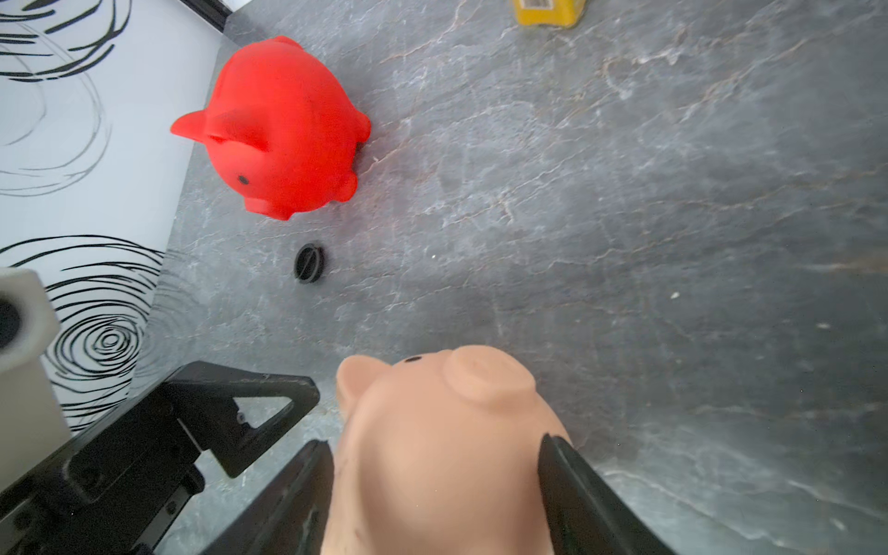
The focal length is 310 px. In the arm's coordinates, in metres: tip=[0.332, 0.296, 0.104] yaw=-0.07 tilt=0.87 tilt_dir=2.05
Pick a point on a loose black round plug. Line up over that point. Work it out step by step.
Loose black round plug: at (309, 261)
Spot straight below the gripper: (436, 453)
Error right in the picture ≈ -0.187 m
Error up in the picture ≈ 0.106 m
Picture right, in the arm's axes = (cos(yaw), sin(yaw)) = (cos(-0.07), sin(-0.07)) = (0.998, -0.070)
Picture up, in the arm's axes = (-sin(yaw), cos(yaw)) = (0.070, 0.998)
Move = error right · picture right + error up · picture up = -0.187 · (0.998, -0.070) + 0.106 · (0.070, 0.998) = (-0.179, 0.119) m
Goal = tip + move = (0.332, 0.296) + (-0.179, 0.119) = (0.153, 0.415) m
Distance to move = √((-0.179)² + 0.119²) = 0.215 m
Lined up before moving (within 0.02 m)? 0.215 ≥ 0.02, so no
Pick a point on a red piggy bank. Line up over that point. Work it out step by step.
Red piggy bank: at (288, 129)
Spot straight below the gripper: (436, 453)
Error right in the picture ≈ -0.124 m
Error up in the picture ≈ 0.165 m
Picture right, in the arm's axes = (cos(yaw), sin(yaw)) = (cos(-0.07), sin(-0.07)) = (0.998, -0.070)
Picture up, in the arm's axes = (-sin(yaw), cos(yaw)) = (0.070, 0.998)
Move = error right · picture right + error up · picture up = -0.124 · (0.998, -0.070) + 0.165 · (0.070, 0.998) = (-0.112, 0.173) m
Goal = tip + move = (0.332, 0.296) + (-0.112, 0.173) = (0.220, 0.469) m
Distance to move = √((-0.112)² + 0.173²) = 0.206 m
Lined up before moving (within 0.02 m)? 0.206 ≥ 0.02, so no
